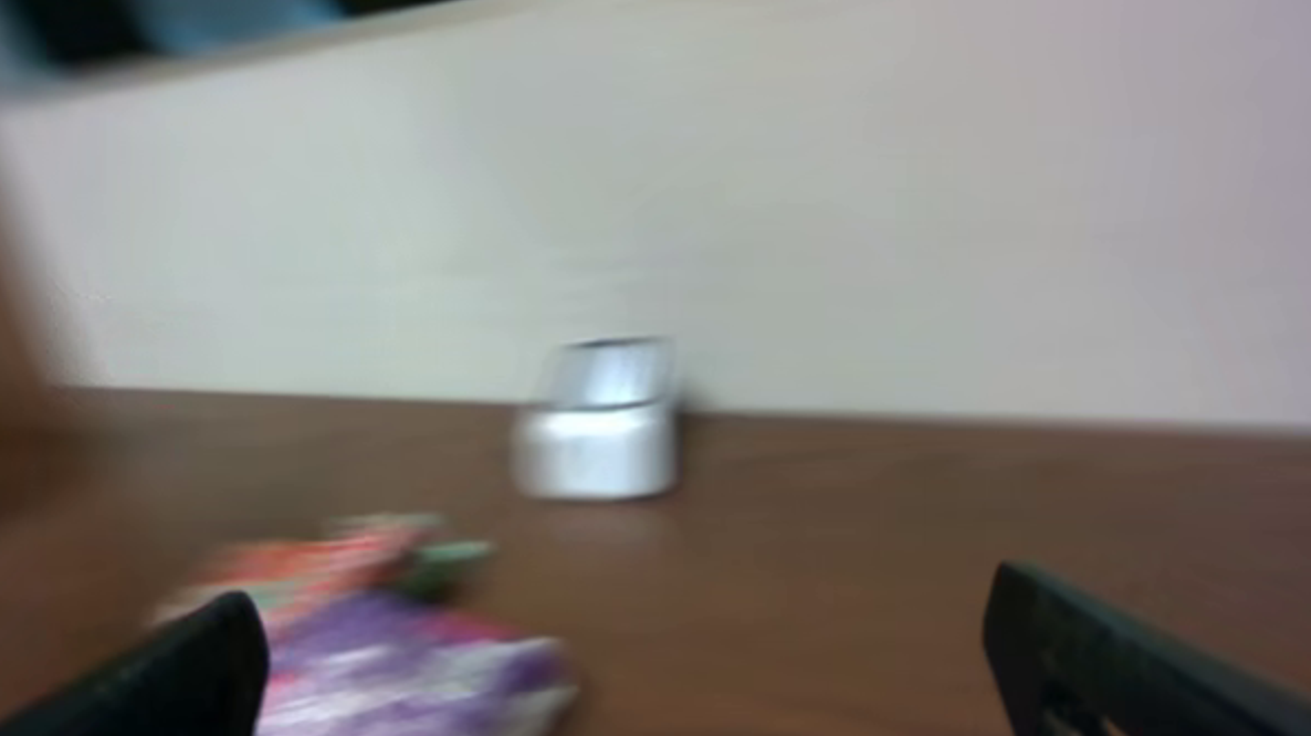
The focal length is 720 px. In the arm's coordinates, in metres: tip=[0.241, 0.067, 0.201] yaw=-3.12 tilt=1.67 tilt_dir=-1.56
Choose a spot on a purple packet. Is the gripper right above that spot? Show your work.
Purple packet: at (414, 699)
Where the gripper would land: below the picture
Gap right in the picture ≈ -0.098 m
Gap up in the picture ≈ 0.152 m
Picture right, in the arm's axes = (cos(yaw), sin(yaw)) = (cos(-3.12), sin(-3.12)) = (-1.000, -0.022)
Picture up, in the arm's axes = (-sin(yaw), cos(yaw)) = (0.022, -1.000)
Move = gap right · picture right + gap up · picture up = -0.098 · (-1.000, -0.022) + 0.152 · (0.022, -1.000) = (0.101, -0.150) m
Goal = tip + move = (0.241, 0.067) + (0.101, -0.150) = (0.342, -0.083) m
Distance to move = √(0.101² + (-0.150)²) = 0.181 m
Lined up (within 0.02 m)? 0.181 ≥ 0.02, so no
